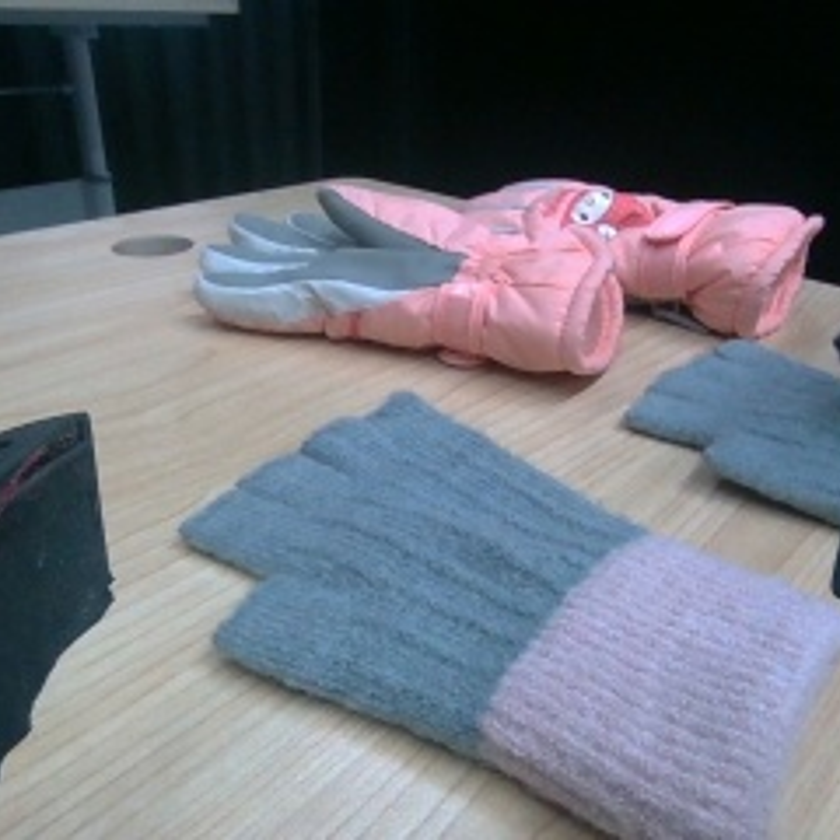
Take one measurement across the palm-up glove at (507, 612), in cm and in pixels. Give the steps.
Real span ≈ 15.4 cm
Edges: (235, 488), (793, 742)
Apparent span = √((793 - 235)² + (742 - 488)²) = 613 px
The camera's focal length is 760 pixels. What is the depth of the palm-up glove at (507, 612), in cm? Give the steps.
Distance from the camera = focal length × real span / apparent span = 760 × 15.4 / 613 = 19.1 cm
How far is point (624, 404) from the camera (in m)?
0.298
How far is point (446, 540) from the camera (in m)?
0.201
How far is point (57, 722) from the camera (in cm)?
16.0
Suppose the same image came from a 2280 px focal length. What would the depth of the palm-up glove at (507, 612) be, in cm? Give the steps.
Distance from the camera = focal length × real span / apparent span = 2280 × 15.4 / 613 = 57.3 cm
